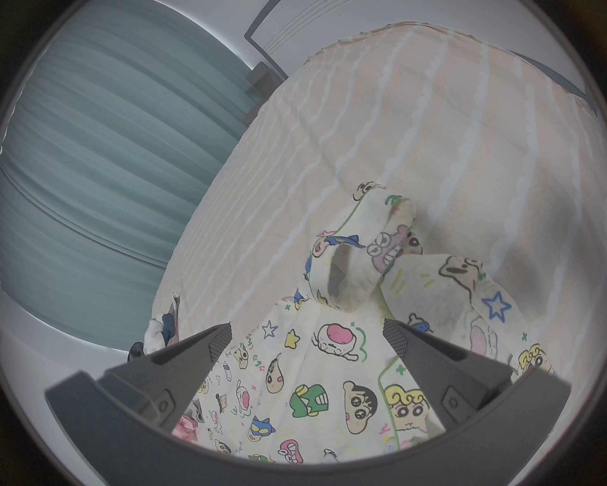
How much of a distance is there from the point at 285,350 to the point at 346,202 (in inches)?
8.16

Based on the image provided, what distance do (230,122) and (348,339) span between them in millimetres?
1482

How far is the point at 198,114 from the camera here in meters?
0.825

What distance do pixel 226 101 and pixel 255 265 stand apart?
4.523ft

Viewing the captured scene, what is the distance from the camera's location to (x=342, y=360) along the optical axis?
0.449 ft

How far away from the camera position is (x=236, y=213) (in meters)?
0.438

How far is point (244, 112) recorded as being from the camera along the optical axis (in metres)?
1.060

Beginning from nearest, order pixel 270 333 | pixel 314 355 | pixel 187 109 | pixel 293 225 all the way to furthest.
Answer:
pixel 314 355, pixel 270 333, pixel 293 225, pixel 187 109

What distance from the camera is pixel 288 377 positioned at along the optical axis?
16.0 centimetres

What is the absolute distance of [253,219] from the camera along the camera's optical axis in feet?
1.184

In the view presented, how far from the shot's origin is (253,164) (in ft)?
1.669

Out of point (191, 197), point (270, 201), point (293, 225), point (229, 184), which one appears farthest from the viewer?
point (191, 197)

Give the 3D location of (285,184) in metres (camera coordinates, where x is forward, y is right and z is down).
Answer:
(0.328, -0.037, -0.121)

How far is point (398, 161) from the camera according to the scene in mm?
178

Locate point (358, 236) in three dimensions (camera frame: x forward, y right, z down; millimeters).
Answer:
(152, 53, -6)

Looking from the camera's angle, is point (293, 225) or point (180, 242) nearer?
point (293, 225)

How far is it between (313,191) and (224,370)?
35.8 centimetres

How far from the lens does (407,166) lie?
16.9cm

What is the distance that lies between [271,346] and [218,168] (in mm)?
1316

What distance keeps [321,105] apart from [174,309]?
0.830 m

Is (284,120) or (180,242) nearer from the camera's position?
(284,120)

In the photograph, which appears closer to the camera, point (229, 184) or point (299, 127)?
point (299, 127)

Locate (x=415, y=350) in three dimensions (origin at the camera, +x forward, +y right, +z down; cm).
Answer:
(5.8, 5.2, 4.9)
